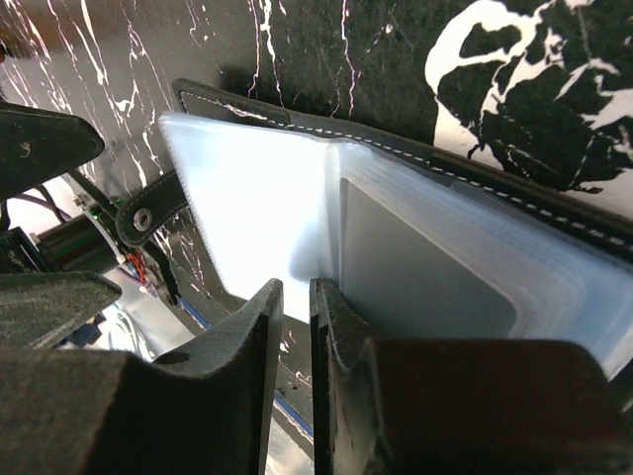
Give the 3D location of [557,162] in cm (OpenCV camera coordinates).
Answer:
(4.5, -1.5, 7.3)

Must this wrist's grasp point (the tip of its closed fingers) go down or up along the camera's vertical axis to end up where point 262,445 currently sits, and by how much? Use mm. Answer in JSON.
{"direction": "down", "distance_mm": 35}

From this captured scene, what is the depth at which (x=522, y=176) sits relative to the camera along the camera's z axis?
79mm

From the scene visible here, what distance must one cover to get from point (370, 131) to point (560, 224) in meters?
0.047

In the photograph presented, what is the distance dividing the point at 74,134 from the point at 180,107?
43 millimetres

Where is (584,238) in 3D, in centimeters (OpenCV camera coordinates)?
(4.9, 0.0, 7.0)

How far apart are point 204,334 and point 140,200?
8.1 cm

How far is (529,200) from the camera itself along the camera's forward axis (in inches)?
2.92

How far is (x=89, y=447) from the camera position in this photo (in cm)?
3.0

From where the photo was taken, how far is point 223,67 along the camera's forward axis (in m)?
0.130

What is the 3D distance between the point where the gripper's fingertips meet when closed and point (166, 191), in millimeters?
64

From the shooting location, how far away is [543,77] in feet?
0.221

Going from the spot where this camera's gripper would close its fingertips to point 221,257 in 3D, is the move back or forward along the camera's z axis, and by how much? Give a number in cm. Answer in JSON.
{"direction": "forward", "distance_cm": 2.2}

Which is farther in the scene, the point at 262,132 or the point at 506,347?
the point at 262,132

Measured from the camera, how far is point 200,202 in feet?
0.499

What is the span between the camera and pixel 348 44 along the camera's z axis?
9.1cm

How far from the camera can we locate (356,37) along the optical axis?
0.292 feet

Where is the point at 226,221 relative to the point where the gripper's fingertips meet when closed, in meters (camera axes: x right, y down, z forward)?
(-0.027, -0.025, 0.001)

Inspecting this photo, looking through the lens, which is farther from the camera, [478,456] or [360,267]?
[360,267]

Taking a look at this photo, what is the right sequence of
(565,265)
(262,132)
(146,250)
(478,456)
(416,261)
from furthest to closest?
(146,250) → (262,132) → (416,261) → (565,265) → (478,456)

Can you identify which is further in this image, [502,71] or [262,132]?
[262,132]

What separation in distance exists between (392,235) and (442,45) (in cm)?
4.2

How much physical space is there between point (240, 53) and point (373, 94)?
5.1 cm

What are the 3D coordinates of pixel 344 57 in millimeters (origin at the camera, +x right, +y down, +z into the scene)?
(7, -45, 94)

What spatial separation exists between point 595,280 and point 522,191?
0.067ft

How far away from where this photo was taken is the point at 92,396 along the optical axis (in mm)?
31

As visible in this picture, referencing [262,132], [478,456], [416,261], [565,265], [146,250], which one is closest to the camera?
[478,456]
